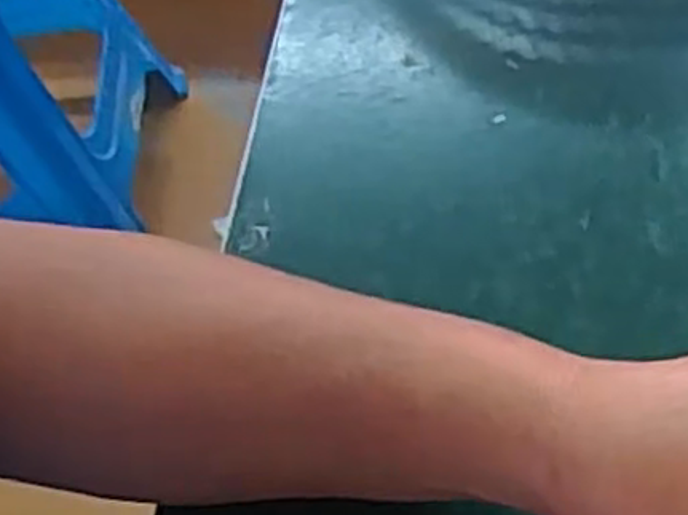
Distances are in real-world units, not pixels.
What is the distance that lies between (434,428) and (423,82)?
18.5 centimetres

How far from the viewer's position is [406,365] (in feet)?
0.806

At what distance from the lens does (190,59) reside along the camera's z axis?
1794 millimetres

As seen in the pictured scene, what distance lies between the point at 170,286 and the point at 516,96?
15.6cm

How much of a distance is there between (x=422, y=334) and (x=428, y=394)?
0.016m

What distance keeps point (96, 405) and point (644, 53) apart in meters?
0.225

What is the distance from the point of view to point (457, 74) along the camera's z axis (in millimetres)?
391

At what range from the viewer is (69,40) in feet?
5.367

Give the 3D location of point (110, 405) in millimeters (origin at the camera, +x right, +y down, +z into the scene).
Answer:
(-57, 37, 284)

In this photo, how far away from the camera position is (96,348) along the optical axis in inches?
11.34

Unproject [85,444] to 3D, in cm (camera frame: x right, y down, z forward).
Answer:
(-6.5, 4.9, 29.5)

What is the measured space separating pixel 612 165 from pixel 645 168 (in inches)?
0.46

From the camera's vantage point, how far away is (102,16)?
1.427 meters

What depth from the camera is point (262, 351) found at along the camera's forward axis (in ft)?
0.875

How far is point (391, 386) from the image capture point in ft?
0.808

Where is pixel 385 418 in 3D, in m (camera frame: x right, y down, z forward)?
(0.010, 0.037, 0.249)

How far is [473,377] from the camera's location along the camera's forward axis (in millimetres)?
236
